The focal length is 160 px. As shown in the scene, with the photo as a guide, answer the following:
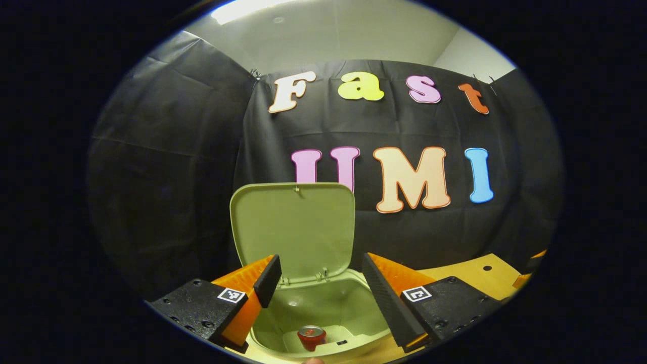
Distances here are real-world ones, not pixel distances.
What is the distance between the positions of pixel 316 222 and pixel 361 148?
0.488 meters

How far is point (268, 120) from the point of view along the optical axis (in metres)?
0.736

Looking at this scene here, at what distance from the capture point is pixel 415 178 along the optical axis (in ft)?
1.882

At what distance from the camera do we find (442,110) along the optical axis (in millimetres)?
543

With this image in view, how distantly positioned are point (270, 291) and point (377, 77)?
97.1 centimetres

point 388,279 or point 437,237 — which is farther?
point 437,237

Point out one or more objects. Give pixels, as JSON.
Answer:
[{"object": "can", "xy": [311, 337]}, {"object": "open bin", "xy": [323, 308]}]

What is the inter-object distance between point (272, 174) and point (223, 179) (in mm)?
243

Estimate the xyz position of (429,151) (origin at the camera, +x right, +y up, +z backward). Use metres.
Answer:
(0.453, 0.156, -0.562)

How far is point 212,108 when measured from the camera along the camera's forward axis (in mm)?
509

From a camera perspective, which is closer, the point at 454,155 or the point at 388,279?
the point at 388,279

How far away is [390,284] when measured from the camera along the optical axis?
77 millimetres

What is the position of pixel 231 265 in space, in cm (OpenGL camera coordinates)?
(-48.2, -49.0, -63.5)

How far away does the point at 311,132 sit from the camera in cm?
67.9

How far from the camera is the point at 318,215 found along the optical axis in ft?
0.739

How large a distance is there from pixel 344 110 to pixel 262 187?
2.062 feet

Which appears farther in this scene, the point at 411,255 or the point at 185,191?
the point at 411,255

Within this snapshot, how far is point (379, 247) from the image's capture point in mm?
597
